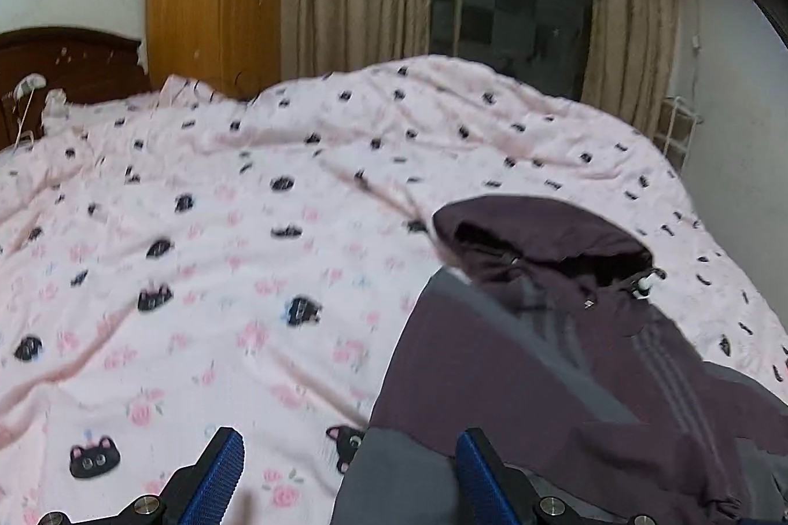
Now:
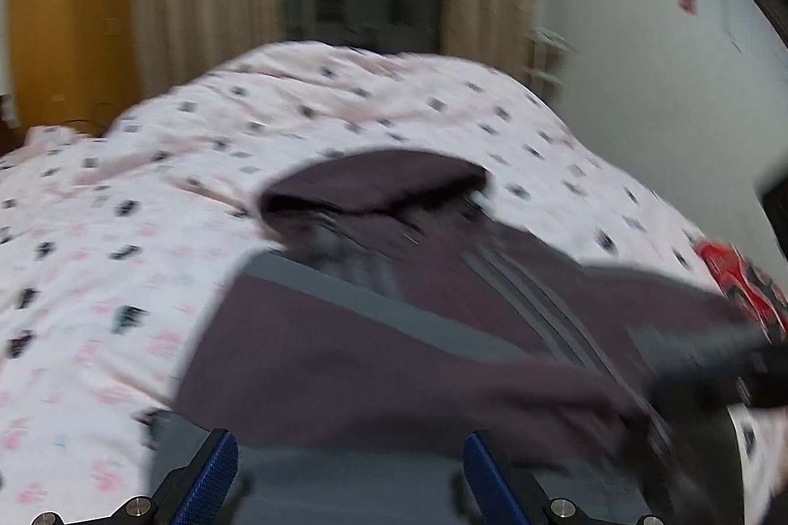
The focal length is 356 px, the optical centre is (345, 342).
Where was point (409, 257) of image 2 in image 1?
[590, 327]
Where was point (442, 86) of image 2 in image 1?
[592, 140]
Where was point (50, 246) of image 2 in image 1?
[189, 201]
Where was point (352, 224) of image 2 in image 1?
[546, 279]
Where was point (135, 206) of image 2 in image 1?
[293, 185]
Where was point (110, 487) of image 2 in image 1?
[288, 504]
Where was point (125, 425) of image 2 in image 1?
[313, 438]
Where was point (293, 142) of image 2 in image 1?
[453, 162]
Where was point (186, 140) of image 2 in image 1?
[341, 130]
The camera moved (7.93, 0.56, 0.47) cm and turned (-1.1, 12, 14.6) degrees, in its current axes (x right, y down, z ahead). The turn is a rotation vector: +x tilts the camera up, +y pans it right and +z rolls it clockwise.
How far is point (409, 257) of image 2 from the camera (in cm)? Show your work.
Match in image 1: (590, 327)
Lens distortion: too large to triangulate
Depth by eye ~ 25.2 cm
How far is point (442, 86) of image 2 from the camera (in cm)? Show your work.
Match in image 1: (592, 140)
Lens distortion: too large to triangulate
Depth by eye ~ 66.4 cm
